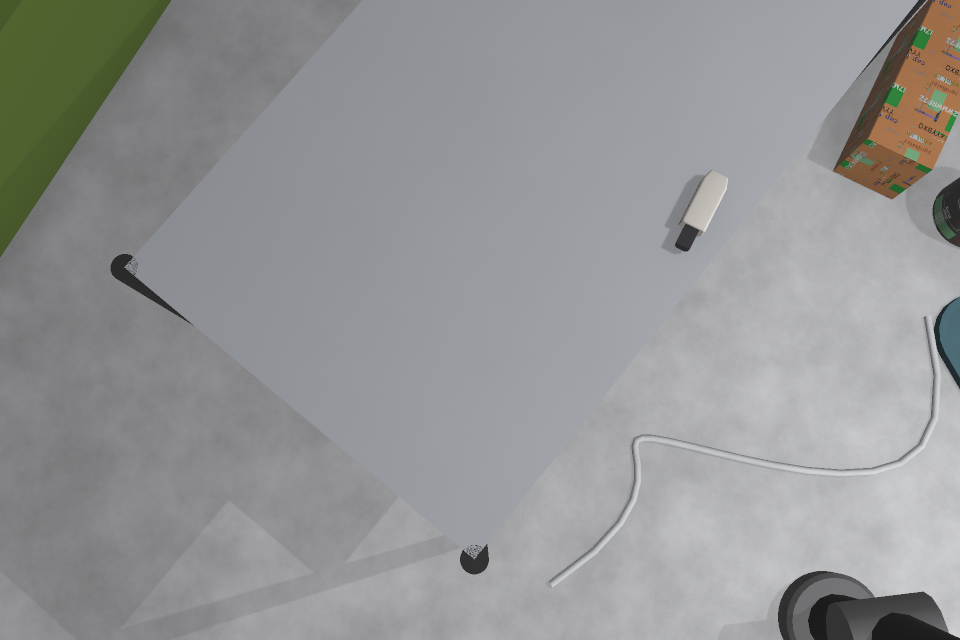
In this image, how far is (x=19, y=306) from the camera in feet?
3.220

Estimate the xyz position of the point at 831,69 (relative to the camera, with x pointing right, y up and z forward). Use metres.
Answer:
(0.196, 0.139, 0.575)

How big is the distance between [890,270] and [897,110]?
157mm

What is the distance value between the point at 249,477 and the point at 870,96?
69.5 centimetres

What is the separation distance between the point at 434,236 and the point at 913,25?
2.079ft

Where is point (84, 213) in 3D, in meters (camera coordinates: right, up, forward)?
(-0.382, 0.103, 0.997)

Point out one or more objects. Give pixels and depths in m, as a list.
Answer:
- plug (701,209): 0.549 m

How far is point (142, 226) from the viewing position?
995mm

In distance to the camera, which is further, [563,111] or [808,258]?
[808,258]

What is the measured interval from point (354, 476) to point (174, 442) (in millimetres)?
171

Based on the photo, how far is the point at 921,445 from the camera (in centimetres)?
95.0

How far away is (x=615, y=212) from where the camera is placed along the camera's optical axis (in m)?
0.561

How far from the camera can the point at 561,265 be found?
556 millimetres

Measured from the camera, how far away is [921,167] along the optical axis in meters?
0.912

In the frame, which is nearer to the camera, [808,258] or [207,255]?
[207,255]

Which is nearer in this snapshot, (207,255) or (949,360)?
(207,255)

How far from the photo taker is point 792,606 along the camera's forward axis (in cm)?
89.9

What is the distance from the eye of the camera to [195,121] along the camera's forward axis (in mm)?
1013
